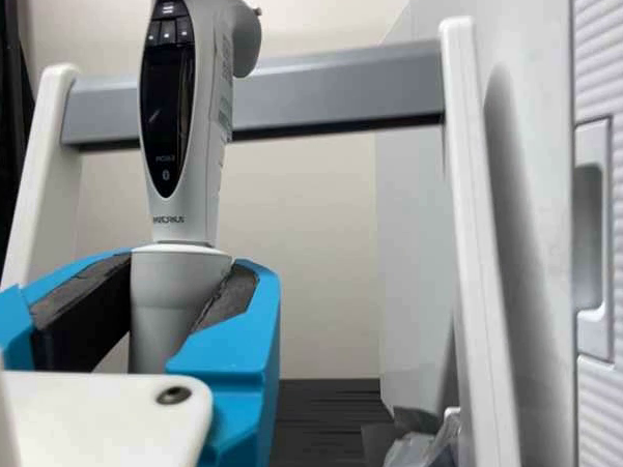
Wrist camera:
* **distance camera to the spot at pixel 298,321:** 94 cm
* **distance camera to the spot at pixel 326,79:** 28 cm
* **distance camera to the spot at pixel 354,428:** 59 cm
* **distance camera to the spot at pixel 365,334:** 92 cm
* **distance camera to the spot at pixel 16,66:** 104 cm
* **distance camera to the spot at pixel 622,312:** 20 cm
* **distance between the spot at pixel 622,312 and the spot at pixel 354,428:** 45 cm
